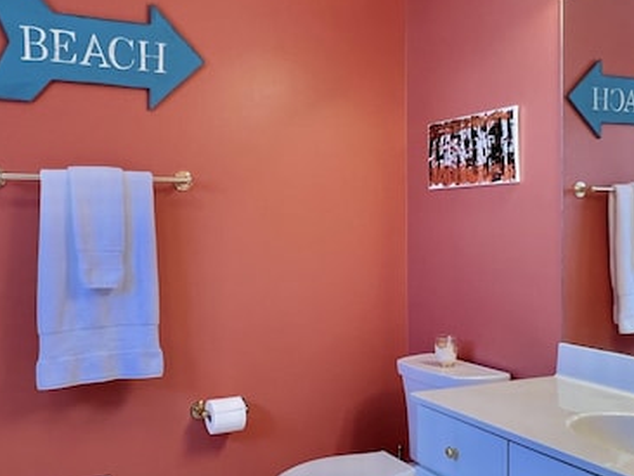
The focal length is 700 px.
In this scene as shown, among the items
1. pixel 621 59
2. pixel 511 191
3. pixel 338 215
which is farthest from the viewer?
pixel 338 215

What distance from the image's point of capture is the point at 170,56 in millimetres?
2340

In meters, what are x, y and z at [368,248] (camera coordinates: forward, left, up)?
(2.70, -0.20, -0.04)

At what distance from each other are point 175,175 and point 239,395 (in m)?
0.81

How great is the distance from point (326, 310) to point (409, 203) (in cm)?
54

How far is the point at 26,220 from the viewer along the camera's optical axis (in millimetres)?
2191

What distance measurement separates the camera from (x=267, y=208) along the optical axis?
2523mm

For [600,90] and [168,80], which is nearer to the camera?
[600,90]

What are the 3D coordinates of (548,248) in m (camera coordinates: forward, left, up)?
(2.04, -0.68, -0.03)

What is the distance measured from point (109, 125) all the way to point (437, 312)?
1325 millimetres

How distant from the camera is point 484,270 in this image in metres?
2.30

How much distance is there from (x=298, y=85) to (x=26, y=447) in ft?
5.01

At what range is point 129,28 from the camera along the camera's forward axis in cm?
228

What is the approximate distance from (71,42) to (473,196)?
140cm

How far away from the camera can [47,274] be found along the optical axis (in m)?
2.10

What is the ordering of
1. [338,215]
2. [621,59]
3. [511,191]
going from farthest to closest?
[338,215]
[511,191]
[621,59]

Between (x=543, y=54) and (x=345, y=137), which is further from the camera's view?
(x=345, y=137)

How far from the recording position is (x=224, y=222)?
2.45m

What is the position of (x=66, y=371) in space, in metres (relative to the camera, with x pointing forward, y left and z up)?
(2.11, 0.75, -0.40)

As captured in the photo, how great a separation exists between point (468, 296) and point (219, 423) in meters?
0.95

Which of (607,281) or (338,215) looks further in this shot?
(338,215)

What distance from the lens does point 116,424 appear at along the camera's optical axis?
231 cm

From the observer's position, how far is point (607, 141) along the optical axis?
1.90m
